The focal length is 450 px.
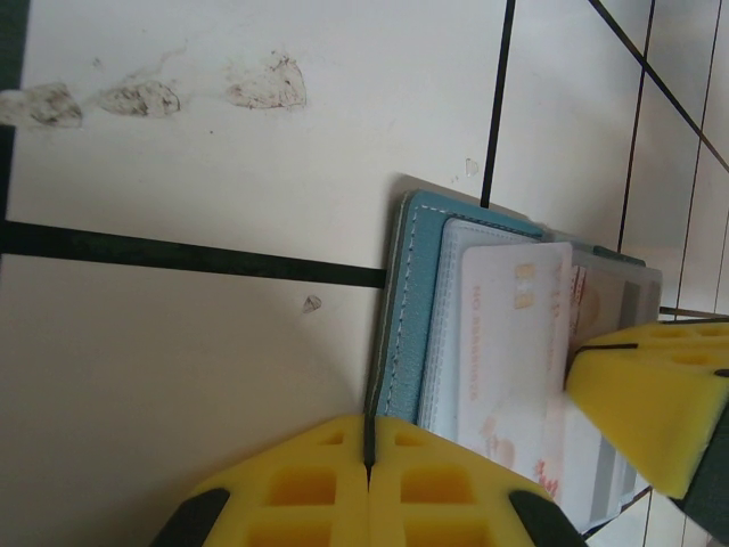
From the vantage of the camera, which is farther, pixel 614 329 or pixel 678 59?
pixel 678 59

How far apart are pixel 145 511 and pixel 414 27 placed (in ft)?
0.336

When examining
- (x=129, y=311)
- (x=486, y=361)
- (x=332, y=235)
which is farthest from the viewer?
(x=486, y=361)

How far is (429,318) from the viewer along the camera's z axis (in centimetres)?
9.8

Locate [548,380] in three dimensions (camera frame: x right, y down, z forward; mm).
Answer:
(53, 30, 129)

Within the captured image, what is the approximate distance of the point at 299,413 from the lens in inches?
3.35

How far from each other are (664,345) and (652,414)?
0.025 metres

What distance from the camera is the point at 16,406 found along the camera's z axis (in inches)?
2.21

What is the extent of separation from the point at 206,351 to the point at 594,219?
148 mm

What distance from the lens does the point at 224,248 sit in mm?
72

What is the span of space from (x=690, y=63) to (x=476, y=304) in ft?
0.708

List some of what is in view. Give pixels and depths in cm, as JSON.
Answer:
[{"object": "wallet", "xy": [408, 296], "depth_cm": 9.4}]

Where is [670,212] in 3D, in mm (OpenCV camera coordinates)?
(157, -32, 227)

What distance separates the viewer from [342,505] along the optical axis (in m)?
0.061

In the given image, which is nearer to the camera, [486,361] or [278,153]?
[278,153]

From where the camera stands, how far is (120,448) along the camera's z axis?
2.54 inches

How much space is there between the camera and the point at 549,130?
13.7 cm

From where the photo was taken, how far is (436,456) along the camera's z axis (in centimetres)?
7.3
